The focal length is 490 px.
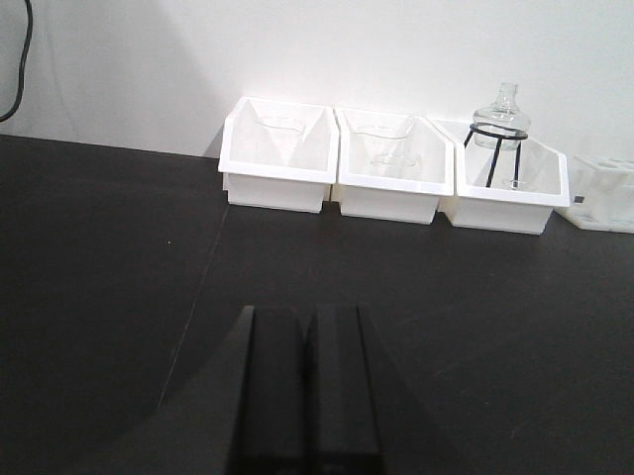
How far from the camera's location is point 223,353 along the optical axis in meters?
0.10

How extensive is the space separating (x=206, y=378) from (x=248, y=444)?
1.5cm

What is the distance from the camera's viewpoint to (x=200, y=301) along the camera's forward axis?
0.45m

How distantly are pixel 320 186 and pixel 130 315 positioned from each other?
31.5cm

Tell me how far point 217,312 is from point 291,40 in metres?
0.51

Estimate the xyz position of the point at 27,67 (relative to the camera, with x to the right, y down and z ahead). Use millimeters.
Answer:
(-443, -237, 793)

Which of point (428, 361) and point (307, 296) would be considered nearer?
point (428, 361)

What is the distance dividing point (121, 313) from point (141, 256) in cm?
10.2

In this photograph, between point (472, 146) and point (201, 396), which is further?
point (472, 146)

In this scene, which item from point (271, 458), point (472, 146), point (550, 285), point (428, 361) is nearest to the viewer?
point (271, 458)

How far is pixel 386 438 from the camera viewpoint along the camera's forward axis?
0.07 m

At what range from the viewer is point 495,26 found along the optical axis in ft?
2.56

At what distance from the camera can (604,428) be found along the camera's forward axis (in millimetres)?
358

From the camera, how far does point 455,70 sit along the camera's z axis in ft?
2.66

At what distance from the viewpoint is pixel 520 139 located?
685 mm

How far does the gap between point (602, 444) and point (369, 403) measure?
0.35 metres

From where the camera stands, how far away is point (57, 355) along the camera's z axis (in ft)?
1.19

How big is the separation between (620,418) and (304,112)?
596 mm

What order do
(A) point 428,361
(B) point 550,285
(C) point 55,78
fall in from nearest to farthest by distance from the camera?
(A) point 428,361
(B) point 550,285
(C) point 55,78

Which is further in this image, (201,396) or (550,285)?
(550,285)

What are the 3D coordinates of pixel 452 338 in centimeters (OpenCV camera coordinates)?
(13.2, 11.0, 43.9)

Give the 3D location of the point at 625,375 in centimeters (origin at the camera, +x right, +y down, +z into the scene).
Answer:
(27.2, 13.6, 41.9)

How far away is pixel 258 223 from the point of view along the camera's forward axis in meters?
0.62
